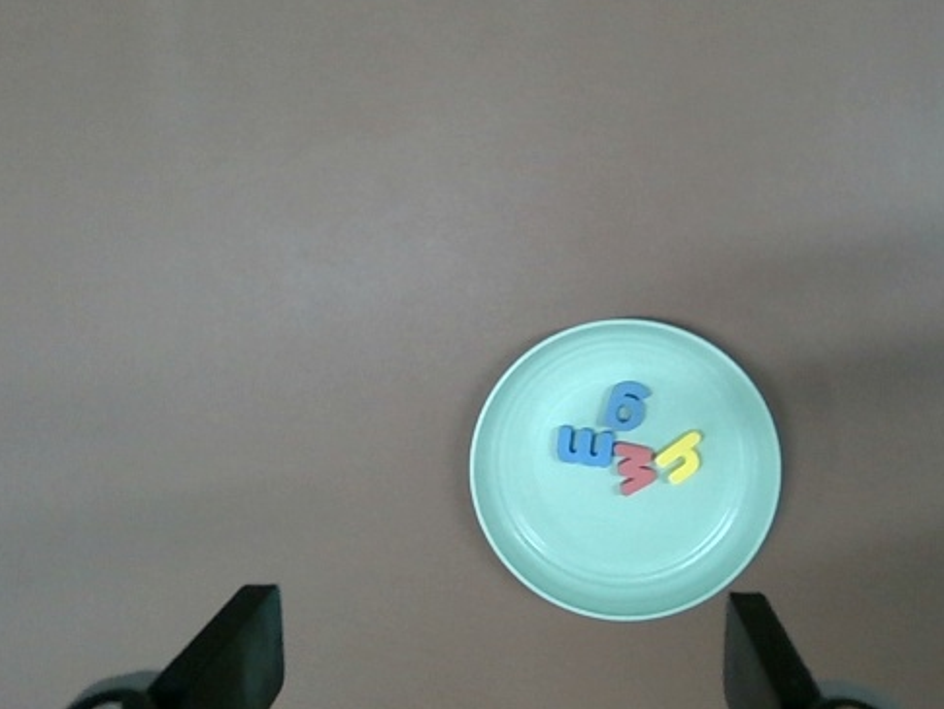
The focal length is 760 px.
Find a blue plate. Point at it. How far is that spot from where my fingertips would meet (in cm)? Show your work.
Where the fingertips would meet: pixel (506, 628), depth ≈ 16.4 cm
Blue plate: pixel (628, 453), depth ≈ 50.1 cm
Ahead = object depth - fingertip depth = 50.1 - 16.4 = 33.7 cm
Right of the fingertips ≈ 6.0 cm
Down from the fingertips ≈ 1.0 cm
Distance = √(ahead² + right² + down²) = √(33.7² + 6.0² + 1.0²) = 34.2 cm
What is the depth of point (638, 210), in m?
0.493
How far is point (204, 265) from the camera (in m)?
0.515
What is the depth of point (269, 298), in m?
0.515
